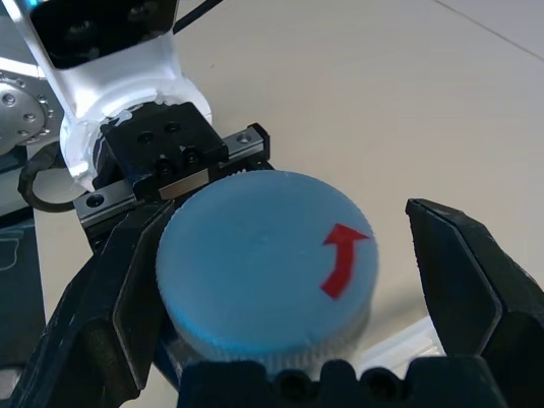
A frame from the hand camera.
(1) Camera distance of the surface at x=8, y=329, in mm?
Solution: The camera is 1031 mm from the surface at x=8, y=329.
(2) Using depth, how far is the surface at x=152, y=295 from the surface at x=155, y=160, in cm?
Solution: My estimate is 6.4 cm.
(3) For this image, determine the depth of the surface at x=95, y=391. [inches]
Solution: The depth is 3.2 in.
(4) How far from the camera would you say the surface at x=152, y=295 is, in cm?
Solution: The depth is 10.1 cm.
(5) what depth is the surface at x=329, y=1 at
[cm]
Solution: Roughly 63.2 cm from the viewpoint.
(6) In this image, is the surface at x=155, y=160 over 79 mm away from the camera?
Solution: yes
